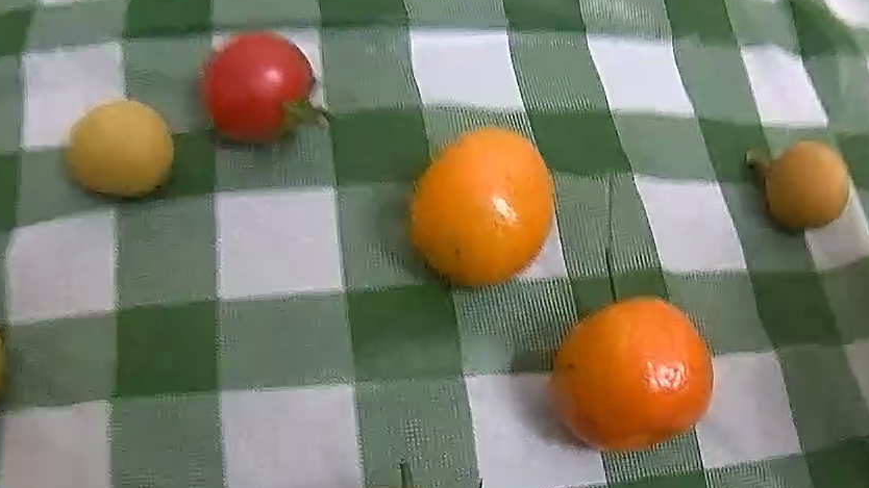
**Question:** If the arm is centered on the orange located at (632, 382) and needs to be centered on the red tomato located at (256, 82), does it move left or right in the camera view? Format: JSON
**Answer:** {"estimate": "left"}

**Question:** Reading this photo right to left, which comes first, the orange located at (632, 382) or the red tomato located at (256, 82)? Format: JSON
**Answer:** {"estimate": "the orange"}

